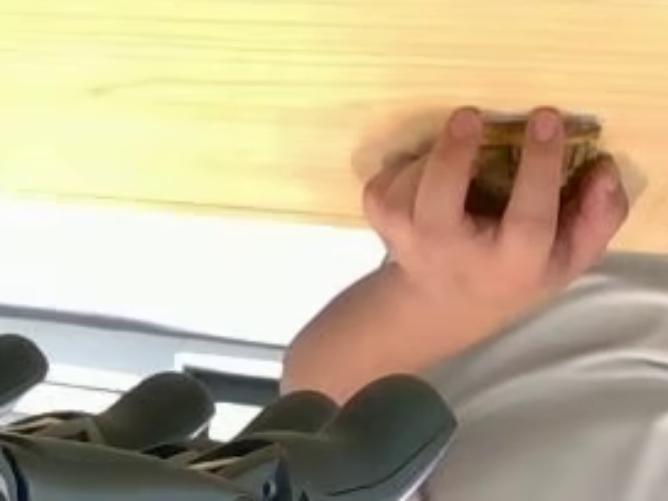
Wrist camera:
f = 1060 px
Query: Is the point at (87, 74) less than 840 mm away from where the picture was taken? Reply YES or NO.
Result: YES.
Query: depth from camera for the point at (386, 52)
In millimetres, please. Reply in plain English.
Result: Its depth is about 461 mm.
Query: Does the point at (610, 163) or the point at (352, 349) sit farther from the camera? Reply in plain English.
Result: Probably the point at (352, 349).
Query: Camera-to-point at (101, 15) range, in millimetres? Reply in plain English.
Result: 441 mm from the camera.
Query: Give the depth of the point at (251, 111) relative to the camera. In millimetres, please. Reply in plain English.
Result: Approximately 511 mm.
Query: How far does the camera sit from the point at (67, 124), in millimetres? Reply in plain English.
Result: Estimated at 534 mm.
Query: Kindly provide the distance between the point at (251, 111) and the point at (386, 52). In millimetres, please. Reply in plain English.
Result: Best guess: 82 mm.
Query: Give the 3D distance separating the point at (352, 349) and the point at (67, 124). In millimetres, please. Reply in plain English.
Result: Close to 230 mm.
